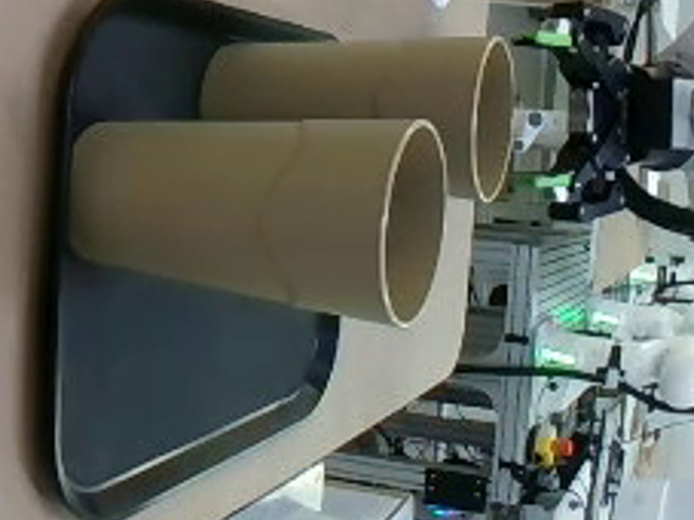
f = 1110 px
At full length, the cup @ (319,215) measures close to 168 mm.
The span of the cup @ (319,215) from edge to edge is 71 mm.
